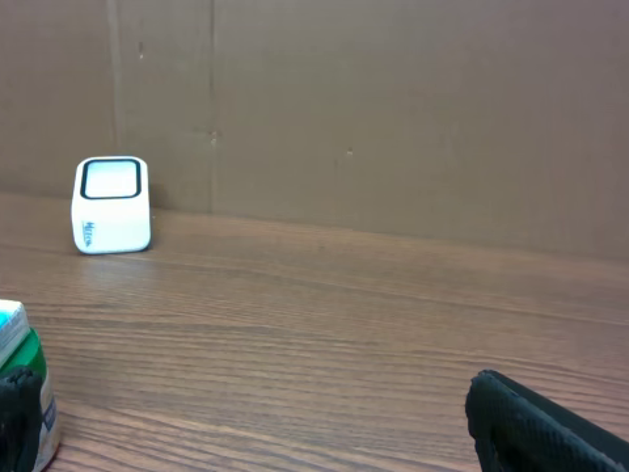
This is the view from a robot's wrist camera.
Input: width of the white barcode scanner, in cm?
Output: Roughly 8.7cm.
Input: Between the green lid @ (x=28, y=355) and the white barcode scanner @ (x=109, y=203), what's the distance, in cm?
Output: Straight line: 29.0cm.
